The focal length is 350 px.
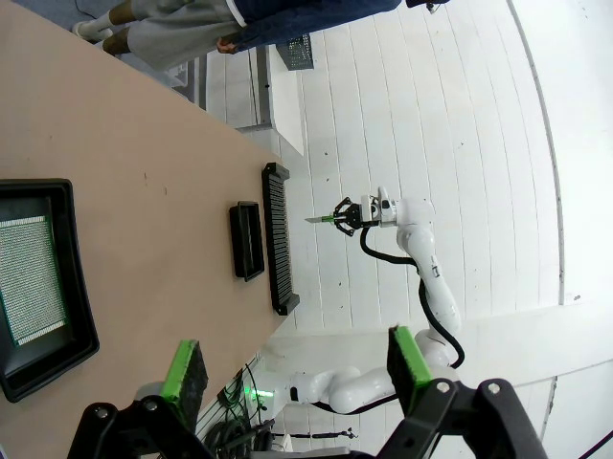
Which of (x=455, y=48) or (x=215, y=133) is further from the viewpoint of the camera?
(x=455, y=48)

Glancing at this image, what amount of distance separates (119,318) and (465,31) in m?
2.61

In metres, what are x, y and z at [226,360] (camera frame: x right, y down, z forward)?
(-0.169, 0.278, 0.703)

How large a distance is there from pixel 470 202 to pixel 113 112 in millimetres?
2149

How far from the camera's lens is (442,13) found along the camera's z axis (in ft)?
6.56

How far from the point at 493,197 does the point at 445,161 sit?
40.6 centimetres

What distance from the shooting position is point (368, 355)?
85.73 inches

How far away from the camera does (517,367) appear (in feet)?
6.48

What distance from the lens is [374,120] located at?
2177 mm

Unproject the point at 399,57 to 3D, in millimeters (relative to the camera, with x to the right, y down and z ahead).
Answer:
(655, -1203, 2103)

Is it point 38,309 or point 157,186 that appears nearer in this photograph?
point 38,309

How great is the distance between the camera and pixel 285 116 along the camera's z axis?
148.2cm

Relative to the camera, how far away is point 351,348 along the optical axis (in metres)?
2.20

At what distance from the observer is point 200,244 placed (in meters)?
0.65

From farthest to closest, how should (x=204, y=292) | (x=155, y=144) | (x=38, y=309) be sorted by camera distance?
(x=204, y=292)
(x=155, y=144)
(x=38, y=309)

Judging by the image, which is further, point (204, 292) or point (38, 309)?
point (204, 292)

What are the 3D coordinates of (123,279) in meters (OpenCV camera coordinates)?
(-0.244, 0.063, 0.420)

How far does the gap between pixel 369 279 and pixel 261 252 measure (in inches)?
56.43

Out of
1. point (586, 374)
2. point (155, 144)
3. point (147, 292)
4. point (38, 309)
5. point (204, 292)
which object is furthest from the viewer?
point (586, 374)

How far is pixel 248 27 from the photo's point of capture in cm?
108.0

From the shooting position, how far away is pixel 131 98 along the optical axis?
0.45 metres

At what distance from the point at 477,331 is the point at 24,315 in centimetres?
238.7

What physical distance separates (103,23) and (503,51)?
244.6 cm
